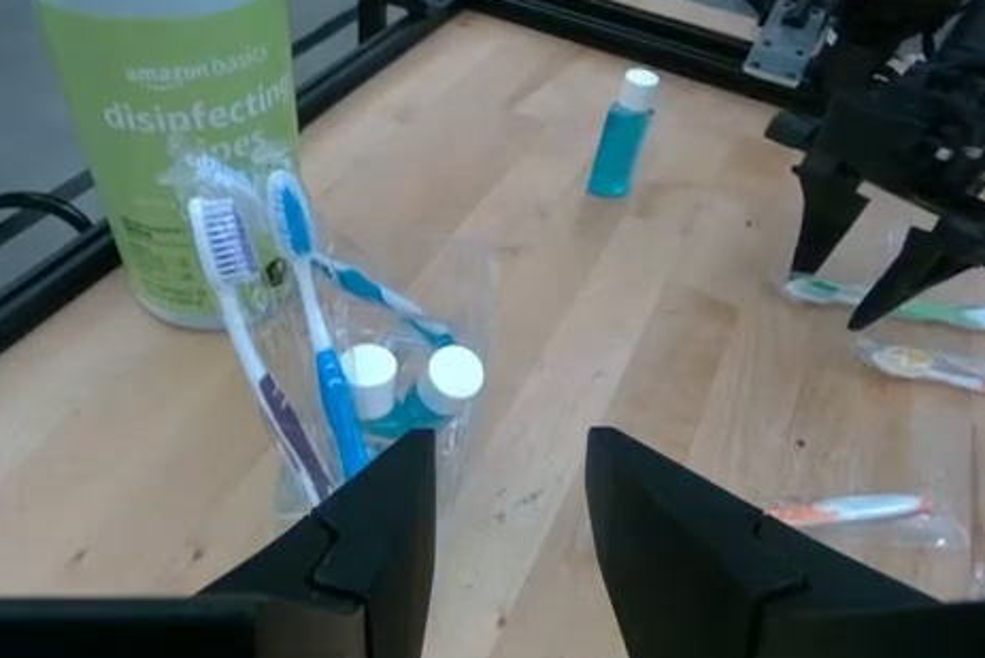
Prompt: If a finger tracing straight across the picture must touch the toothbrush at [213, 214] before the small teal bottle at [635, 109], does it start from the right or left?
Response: left

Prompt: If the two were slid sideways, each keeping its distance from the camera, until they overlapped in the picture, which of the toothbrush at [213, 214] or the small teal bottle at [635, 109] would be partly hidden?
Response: the small teal bottle

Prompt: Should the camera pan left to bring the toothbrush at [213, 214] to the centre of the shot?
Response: yes

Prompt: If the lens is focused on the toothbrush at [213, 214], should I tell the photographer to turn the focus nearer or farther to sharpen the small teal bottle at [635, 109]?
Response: farther

